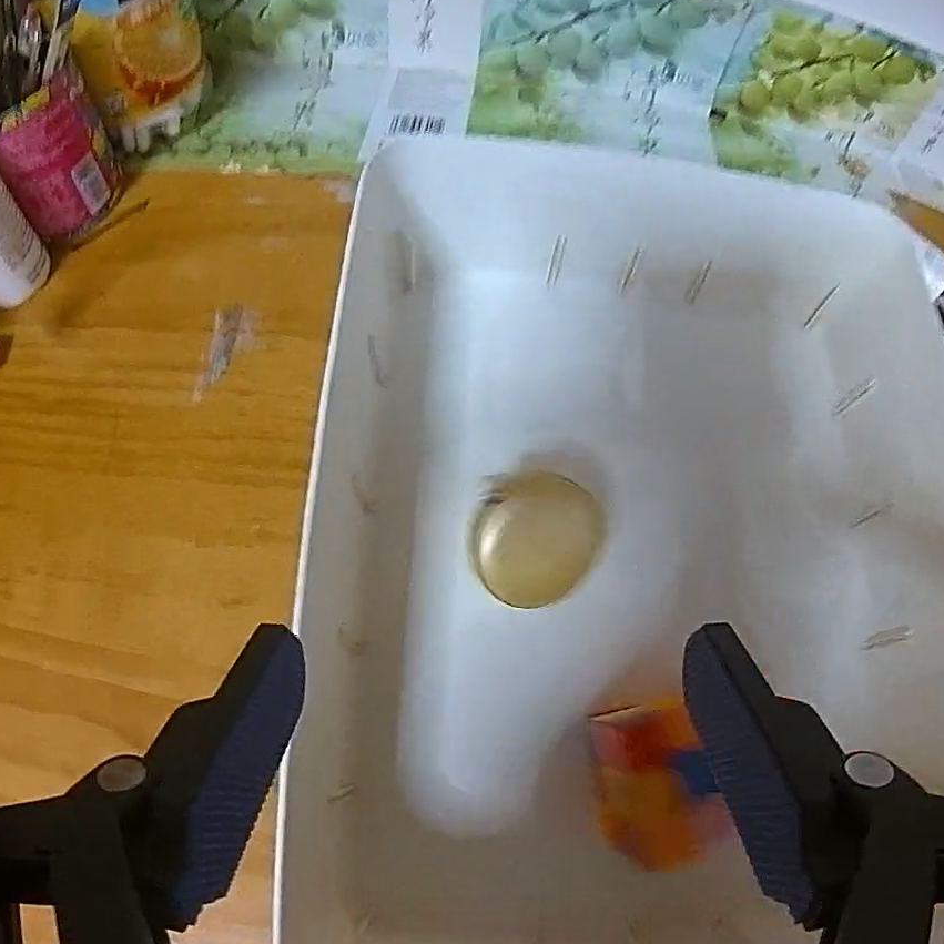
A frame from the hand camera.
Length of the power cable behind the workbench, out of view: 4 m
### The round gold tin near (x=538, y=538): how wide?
Close to 5.1 cm.

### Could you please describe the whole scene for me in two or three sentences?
A large white plastic bin sits on a wooden surface, with a round gold-coloured object and a blurry multicoloured block inside it. Two dark gripper fingers reach in from the bottom corners of the picture. Printed sheets showing green fruit and a barcode lie along the top, and a pink container holding thin sticks or brushes stands at the upper left.

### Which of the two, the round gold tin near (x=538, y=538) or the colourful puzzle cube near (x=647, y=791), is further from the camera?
The round gold tin, by depth.

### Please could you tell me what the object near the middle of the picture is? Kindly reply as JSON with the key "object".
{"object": "a round, shiny, gold-coloured object"}

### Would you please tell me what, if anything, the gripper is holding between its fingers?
The gripper is open and isn't holding anything between its fingers.

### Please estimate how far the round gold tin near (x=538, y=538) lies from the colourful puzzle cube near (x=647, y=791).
Approximately 10.6 cm.

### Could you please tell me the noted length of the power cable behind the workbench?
The power cable behind the workbench is noted as 4 m long.

